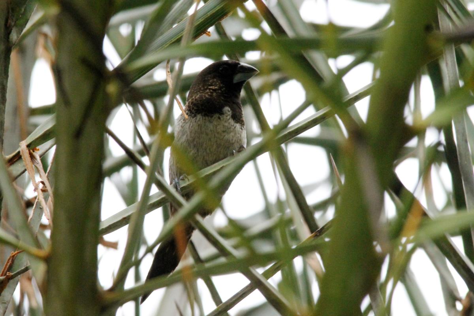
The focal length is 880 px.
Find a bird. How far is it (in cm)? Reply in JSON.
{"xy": [204, 143], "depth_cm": 36.4}
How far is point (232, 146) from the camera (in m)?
0.366
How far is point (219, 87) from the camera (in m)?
0.385
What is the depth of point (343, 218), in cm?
16.1
